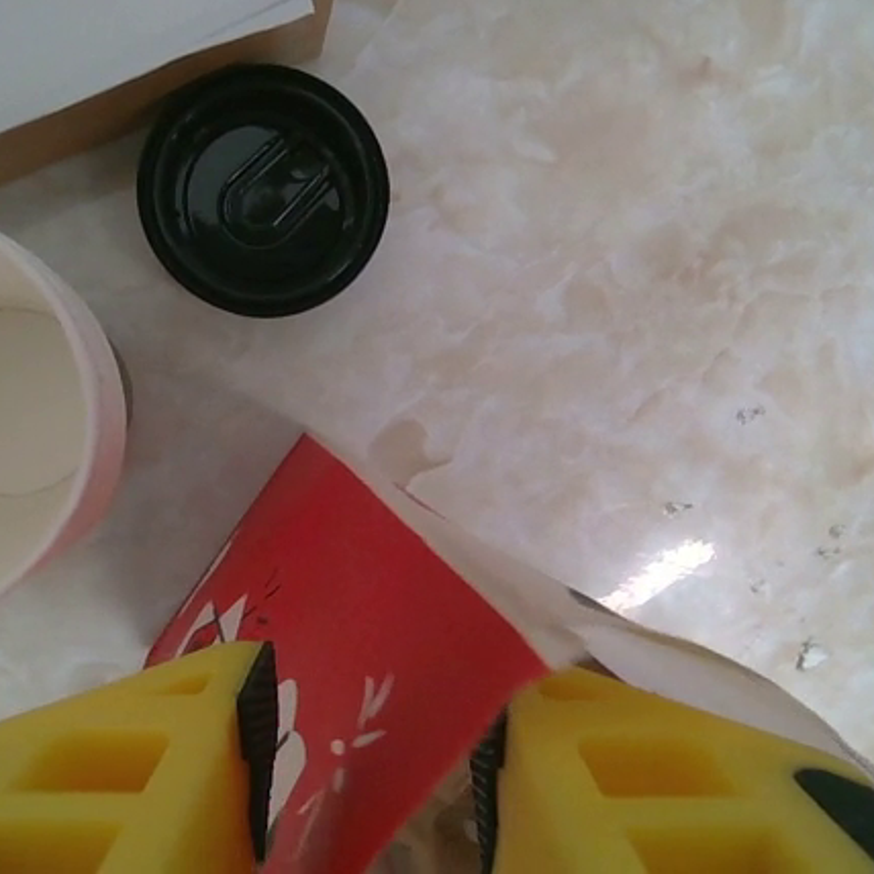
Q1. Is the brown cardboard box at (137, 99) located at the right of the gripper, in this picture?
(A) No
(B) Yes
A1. A

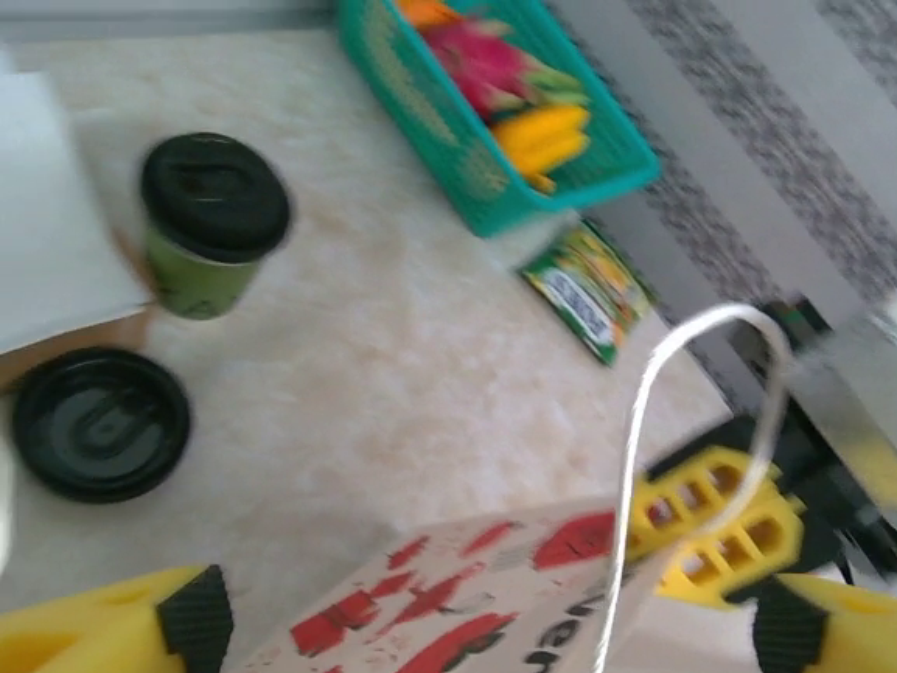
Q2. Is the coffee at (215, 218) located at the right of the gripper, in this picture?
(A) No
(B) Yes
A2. A

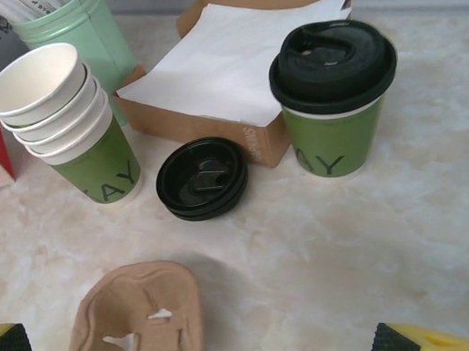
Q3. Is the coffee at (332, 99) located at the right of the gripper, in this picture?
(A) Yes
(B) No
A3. A

